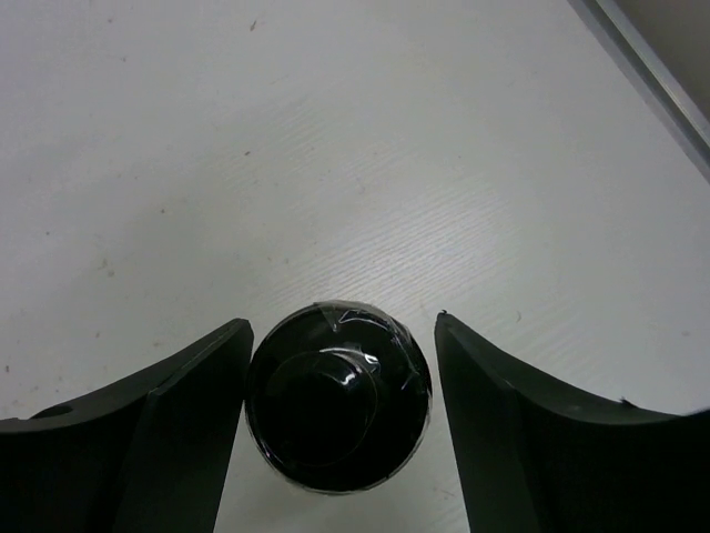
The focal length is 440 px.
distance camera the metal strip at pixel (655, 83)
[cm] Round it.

It's roughly 28 centimetres from the lens.

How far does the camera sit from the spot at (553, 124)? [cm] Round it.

The camera is 27 centimetres from the spot at (553, 124).

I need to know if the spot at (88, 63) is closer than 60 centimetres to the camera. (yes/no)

yes

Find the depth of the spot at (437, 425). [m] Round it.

About 0.23 metres.

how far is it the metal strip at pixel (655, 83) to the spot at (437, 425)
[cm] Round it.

25 centimetres

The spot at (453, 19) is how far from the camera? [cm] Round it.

Roughly 28 centimetres.

